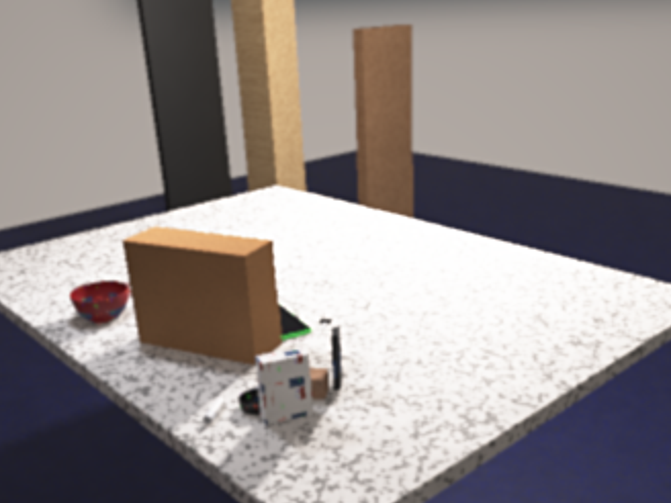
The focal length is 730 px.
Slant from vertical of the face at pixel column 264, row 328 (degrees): 0
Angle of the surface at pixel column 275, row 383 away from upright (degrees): 0
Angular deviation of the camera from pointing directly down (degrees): 71
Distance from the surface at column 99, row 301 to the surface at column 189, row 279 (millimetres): 248
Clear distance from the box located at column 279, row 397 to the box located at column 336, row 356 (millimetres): 57
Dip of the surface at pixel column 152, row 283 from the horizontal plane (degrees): 90
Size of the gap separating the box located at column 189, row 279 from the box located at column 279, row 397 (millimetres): 156
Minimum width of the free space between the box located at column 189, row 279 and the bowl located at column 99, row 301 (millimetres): 85
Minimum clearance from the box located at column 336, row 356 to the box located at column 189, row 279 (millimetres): 141
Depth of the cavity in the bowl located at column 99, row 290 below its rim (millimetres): 53
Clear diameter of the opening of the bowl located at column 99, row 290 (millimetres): 105
